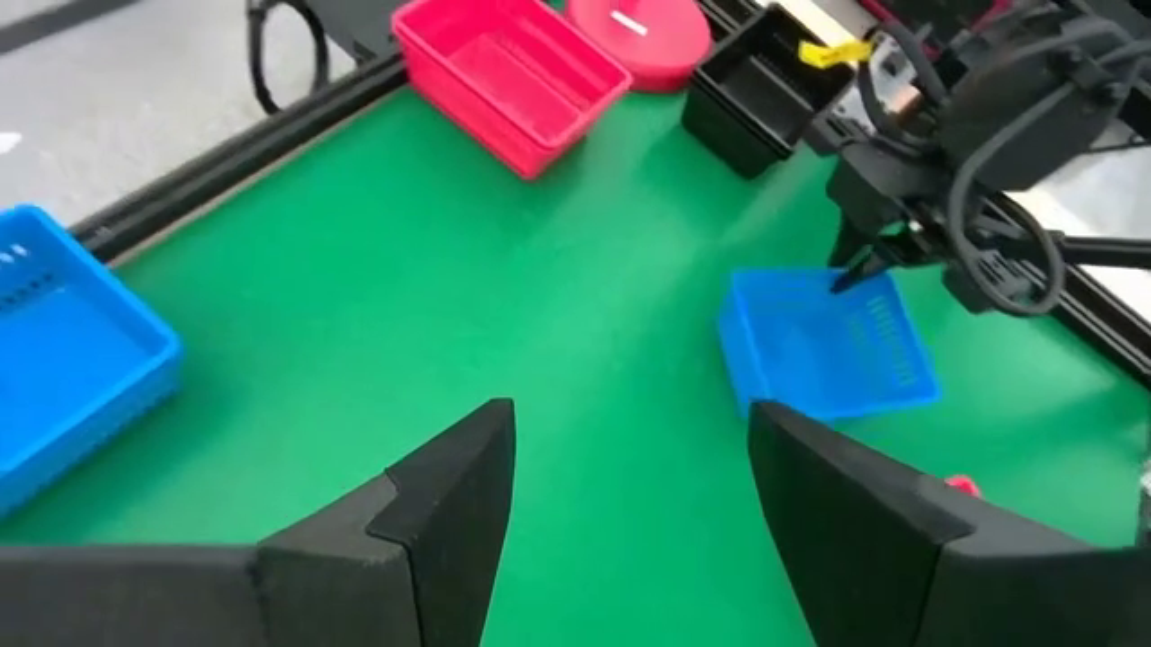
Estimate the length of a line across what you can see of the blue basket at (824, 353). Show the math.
Real size ≈ 15.2 cm
Edge pixels: (723, 345), (921, 345)
Apparent size = 921 - 723 = 198 px
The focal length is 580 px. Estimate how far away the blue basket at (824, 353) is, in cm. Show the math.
Distance = focal length · real size / apparent size = 580 · 15.2 / 198 = 44.5 cm
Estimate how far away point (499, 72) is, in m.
0.494
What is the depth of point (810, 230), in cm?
53.6
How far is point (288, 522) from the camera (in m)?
0.326
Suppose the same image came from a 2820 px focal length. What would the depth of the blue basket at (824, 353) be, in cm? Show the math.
Distance = focal length · real size / apparent size = 2820 · 15.2 / 198 = 216.5 cm
